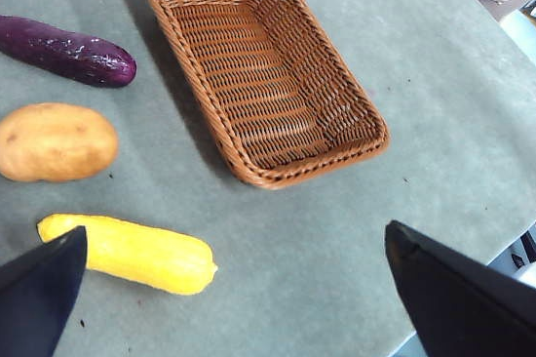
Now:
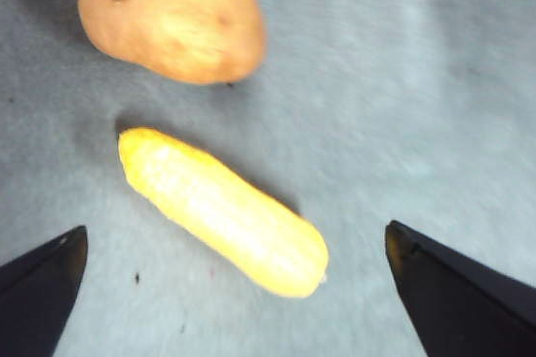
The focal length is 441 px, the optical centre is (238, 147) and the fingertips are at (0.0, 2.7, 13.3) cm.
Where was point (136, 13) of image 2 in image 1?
[24, 142]
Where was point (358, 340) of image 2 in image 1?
[274, 317]
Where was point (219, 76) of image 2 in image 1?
[93, 164]
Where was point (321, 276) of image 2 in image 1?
[212, 266]
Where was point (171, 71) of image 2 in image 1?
[59, 172]
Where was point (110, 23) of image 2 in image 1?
[10, 154]
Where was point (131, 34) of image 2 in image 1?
[24, 156]
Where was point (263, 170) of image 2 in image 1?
[154, 221]
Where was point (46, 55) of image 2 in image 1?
out of view
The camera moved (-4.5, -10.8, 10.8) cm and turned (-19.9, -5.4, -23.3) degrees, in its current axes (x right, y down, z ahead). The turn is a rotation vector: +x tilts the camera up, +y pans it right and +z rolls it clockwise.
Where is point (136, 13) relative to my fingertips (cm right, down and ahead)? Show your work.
In image 1: (24, 142)
Lens distortion: small
Corrected for the turn = (24, 142) rotated by (19.9, 5.4, 23.3) degrees = (106, -95)
Disparity in y = -95 - 13 = -108 px
Pixels from centre = -95 - 147 = -242 px
Depth = (focal length · move down - pixels from centre · move ahead) / disparity = (441 · (-10.8) - (-242) · 10.8) / (-108) = (-4762.8 - (-2613.6)) / (-108) = -2149.2 / (-108) = 19.9 cm
Right of the camera = (x - centre x) · depth / focal length = (136 - 238) · 19.9 / 441 = -4.6 cm
Down from the camera = (y - centre y) · depth / focal length = (13 - 147) · 19.9 / 441 = -6.0 cm
From the fingertips = (right, down, depth) - fingertips = (-4.6, -6.0, 19.9) - (0.0, 2.7, 13.3) = (-4.6, -8.7, 6.6) cm
Is that point where the fingertips would close? no
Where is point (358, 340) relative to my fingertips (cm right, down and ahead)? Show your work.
In image 1: (274, 317)
Lens distortion: small
Corrected for the turn = (274, 317) rotated by (19.9, 5.4, 23.3) degrees = (275, 169)
Disparity in y = 169 - 340 = -171 px
Pixels from centre = 169 - 147 = 22 px
Depth = (focal length · move down - pixels from centre · move ahead) / disparity = (441 · (-10.8) - 22 · 10.8) / (-171) = (-4762.8 - 237.6) / (-171) = -5000.4 / (-171) = 29.2 cm
Right of the camera ≈ 7.8 cm
Down from the camera ≈ 12.7 cm
From the fingertips = (right, down, depth) - fingertips = (7.8, 12.7, 29.2) - (0.0, 2.7, 13.3) = (7.8, 10.0, 15.9) cm
Is that point where the fingertips would close? no
